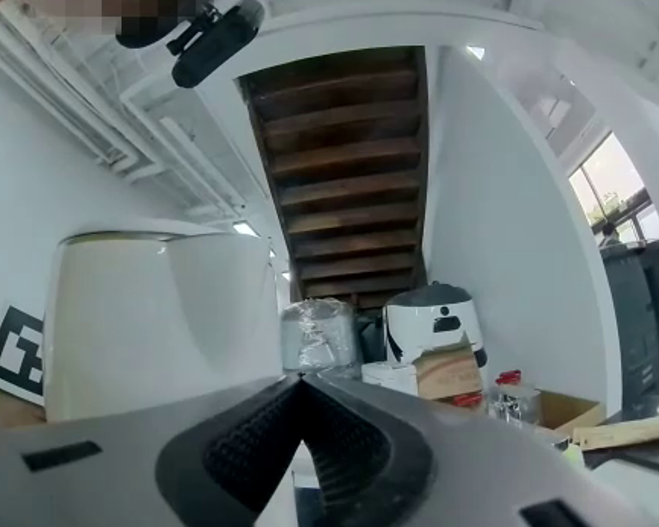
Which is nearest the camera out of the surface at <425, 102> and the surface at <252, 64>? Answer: The surface at <252, 64>
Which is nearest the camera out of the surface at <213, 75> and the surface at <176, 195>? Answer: The surface at <213, 75>
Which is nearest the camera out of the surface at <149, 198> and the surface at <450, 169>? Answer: The surface at <450, 169>
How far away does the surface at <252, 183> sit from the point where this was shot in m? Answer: 2.42 meters
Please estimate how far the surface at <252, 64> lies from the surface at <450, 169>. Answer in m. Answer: 1.51 meters
